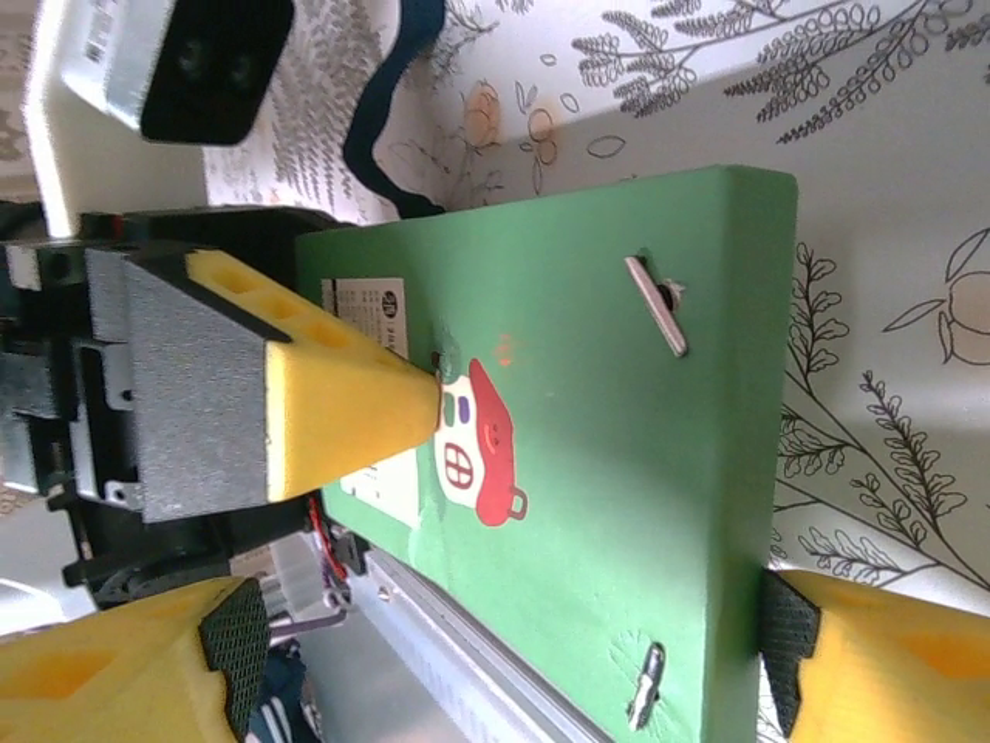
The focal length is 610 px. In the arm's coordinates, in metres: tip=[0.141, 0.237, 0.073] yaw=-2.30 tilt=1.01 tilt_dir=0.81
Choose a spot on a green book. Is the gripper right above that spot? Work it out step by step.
Green book: pixel (619, 403)
Spot straight below the gripper: (587, 561)
Offset right in the picture ≈ 0.001 m
Offset up in the picture ≈ 0.029 m
Picture right, in the arm's axes = (cos(yaw), sin(yaw)) = (cos(-2.30), sin(-2.30)) = (-0.666, -0.746)
Picture up, in the arm's axes = (-sin(yaw), cos(yaw)) = (0.746, -0.666)
Move = offset right × picture right + offset up × picture up = 0.001 × (-0.666, -0.746) + 0.029 × (0.746, -0.666) = (0.021, -0.020) m
Target = tip + move = (0.141, 0.237) + (0.021, -0.020) = (0.162, 0.217) m
Distance to move = √(0.021² + (-0.020)²) = 0.029 m
Lined up (within 0.02 m)? 0.029 ≥ 0.02, so no
